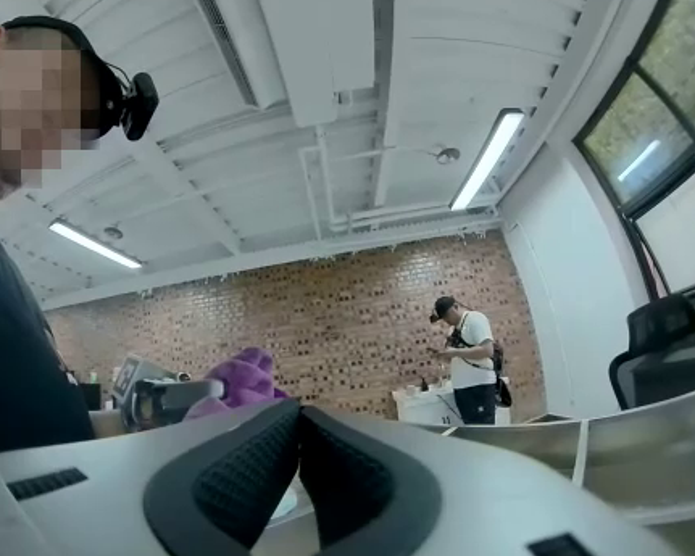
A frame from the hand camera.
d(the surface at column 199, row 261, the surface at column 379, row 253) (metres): 2.41
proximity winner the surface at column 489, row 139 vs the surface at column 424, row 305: surface at column 489, row 139
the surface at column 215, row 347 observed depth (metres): 2.58
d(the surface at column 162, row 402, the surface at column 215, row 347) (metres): 2.82
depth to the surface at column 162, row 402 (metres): 0.21
